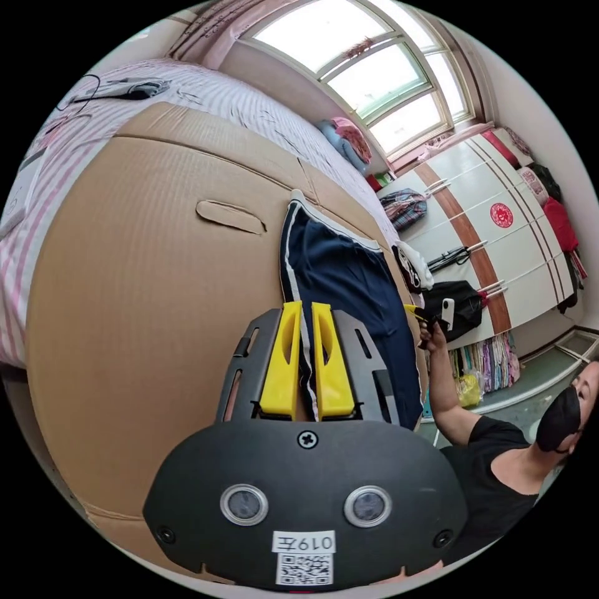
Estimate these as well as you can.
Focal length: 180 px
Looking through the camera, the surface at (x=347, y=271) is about 48.7 cm away.
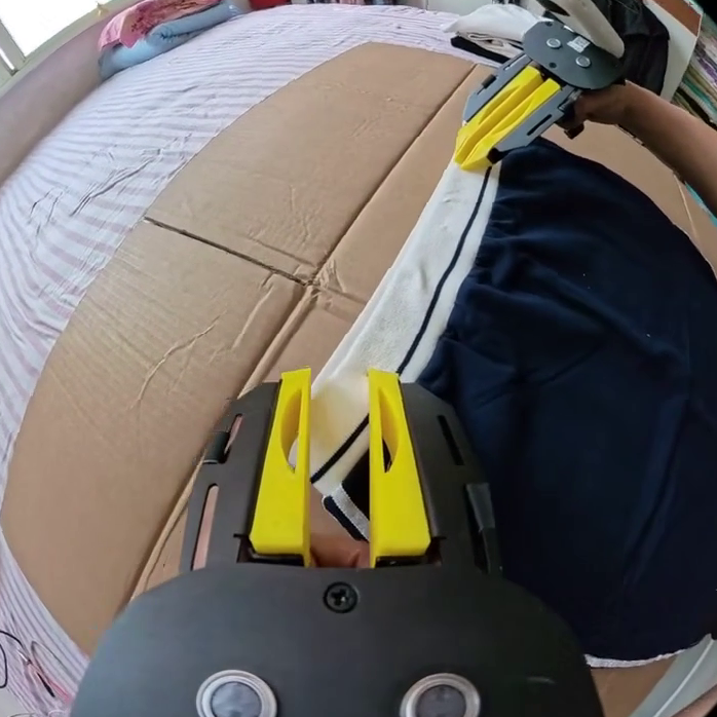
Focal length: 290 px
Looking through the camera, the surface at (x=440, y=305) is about 27.8 cm away.
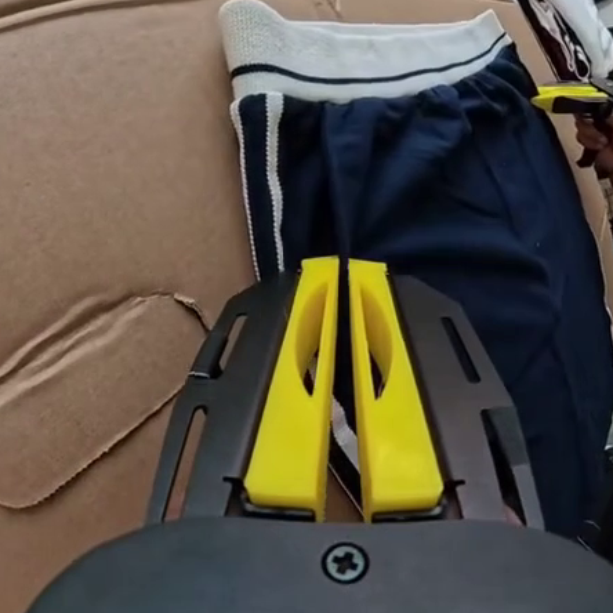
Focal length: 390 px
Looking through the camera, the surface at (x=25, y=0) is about 14.8 cm away.
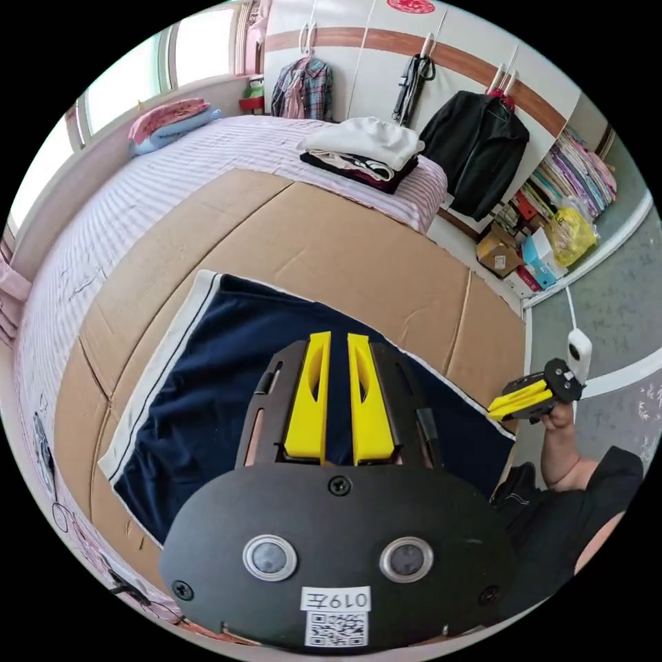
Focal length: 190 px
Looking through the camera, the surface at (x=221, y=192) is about 51.9 cm away.
